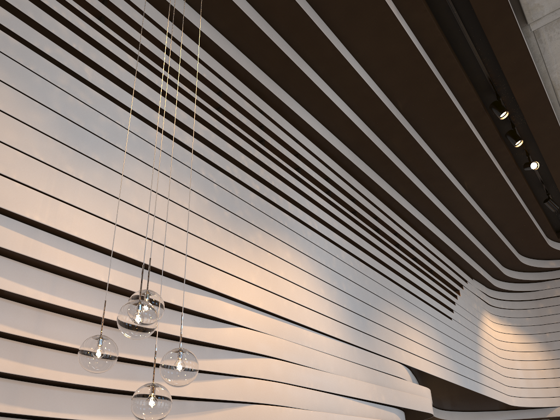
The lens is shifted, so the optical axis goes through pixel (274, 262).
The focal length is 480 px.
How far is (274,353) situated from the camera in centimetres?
378

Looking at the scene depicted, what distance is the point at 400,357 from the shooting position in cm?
562

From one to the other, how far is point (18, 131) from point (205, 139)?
156 centimetres

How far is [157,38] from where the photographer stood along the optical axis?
3.85 metres

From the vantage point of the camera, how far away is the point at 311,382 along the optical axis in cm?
404

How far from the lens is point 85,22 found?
3.18 metres

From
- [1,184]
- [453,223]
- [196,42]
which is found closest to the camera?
[1,184]

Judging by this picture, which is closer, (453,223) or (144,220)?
(144,220)

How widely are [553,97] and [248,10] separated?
438 centimetres

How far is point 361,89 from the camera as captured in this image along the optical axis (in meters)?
5.37

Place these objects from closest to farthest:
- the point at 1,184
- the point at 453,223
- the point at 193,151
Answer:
the point at 1,184 → the point at 193,151 → the point at 453,223

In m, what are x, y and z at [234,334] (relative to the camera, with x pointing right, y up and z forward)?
(-0.29, -0.53, 3.54)

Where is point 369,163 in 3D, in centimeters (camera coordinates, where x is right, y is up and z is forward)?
(125, 129, 630)

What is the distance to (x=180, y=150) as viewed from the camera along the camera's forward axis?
357 cm

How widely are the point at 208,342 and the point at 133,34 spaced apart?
2.37 m

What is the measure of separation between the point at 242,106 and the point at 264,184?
78 centimetres

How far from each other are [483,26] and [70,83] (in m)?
4.29

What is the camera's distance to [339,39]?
497cm

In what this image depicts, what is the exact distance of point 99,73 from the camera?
3235 mm

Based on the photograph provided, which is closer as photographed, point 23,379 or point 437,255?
point 23,379

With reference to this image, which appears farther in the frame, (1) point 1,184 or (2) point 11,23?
(2) point 11,23

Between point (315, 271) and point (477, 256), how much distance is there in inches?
216

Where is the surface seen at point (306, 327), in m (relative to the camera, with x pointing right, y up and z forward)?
(0.29, -0.59, 4.31)
